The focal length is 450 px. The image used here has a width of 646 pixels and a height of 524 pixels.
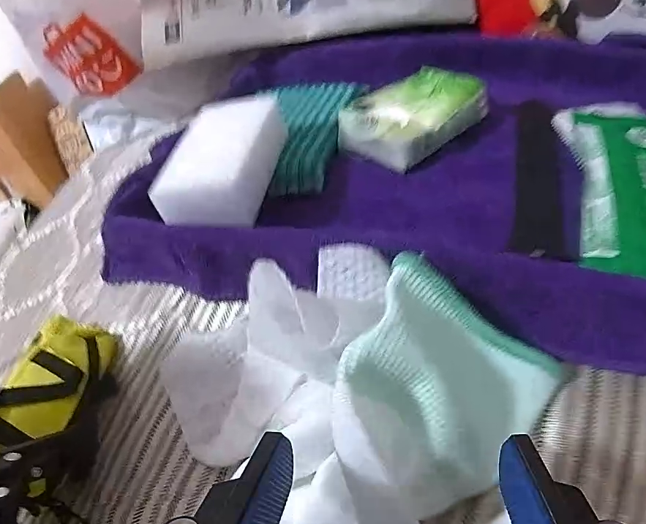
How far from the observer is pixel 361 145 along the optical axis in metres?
0.243

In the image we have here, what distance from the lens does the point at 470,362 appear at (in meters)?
0.134

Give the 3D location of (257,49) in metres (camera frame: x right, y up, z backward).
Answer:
(-0.061, 0.183, -0.354)

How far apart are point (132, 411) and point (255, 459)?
0.133 metres

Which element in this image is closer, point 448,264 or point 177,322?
point 448,264

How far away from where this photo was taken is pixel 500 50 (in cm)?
26.5

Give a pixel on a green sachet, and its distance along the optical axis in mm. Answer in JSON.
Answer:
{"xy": [636, 195], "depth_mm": 169}

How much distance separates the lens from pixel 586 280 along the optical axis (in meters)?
0.124

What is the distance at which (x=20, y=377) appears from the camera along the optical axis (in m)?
0.212

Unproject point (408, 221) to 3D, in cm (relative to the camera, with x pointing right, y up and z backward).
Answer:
(4.0, 2.0, -21.1)

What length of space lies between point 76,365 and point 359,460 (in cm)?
17.8

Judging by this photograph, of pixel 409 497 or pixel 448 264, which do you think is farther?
pixel 448 264

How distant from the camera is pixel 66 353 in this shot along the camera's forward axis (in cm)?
22.0

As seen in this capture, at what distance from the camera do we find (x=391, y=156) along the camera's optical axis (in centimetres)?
23.5

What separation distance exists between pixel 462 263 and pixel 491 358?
33mm

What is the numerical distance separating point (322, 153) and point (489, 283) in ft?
0.475

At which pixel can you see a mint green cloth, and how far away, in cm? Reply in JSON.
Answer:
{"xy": [430, 385], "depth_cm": 12.3}

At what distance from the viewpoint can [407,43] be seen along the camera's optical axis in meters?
0.298

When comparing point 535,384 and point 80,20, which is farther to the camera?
point 80,20
